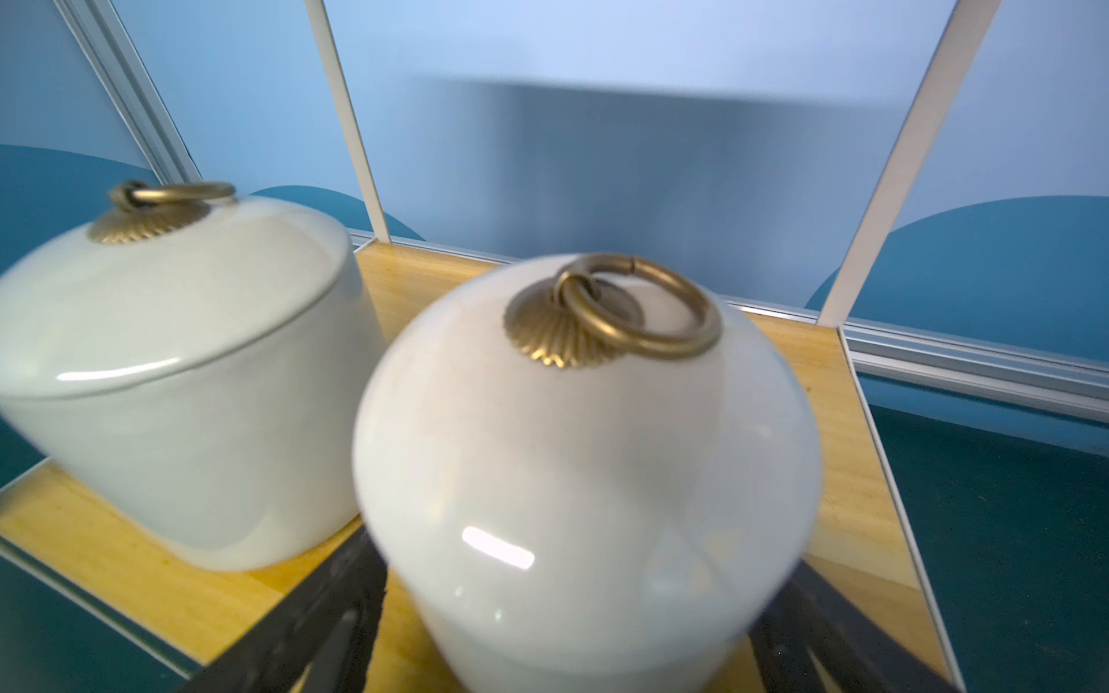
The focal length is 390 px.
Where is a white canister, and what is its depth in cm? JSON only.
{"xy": [190, 333], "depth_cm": 8.3}
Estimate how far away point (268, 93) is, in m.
0.44
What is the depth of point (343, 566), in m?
0.08
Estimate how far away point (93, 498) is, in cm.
14.0
